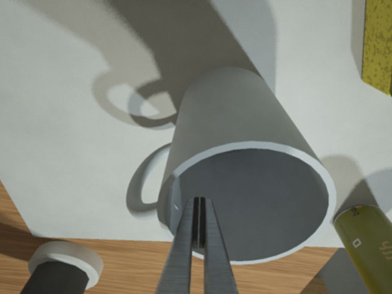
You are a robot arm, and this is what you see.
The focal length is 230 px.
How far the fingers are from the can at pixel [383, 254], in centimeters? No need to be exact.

My estimate: 19 centimeters.

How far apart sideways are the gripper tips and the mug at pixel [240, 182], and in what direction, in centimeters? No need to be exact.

For the mug at pixel [240, 182]: 3 centimeters to the right.

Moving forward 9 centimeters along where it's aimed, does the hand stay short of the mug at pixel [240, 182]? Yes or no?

No

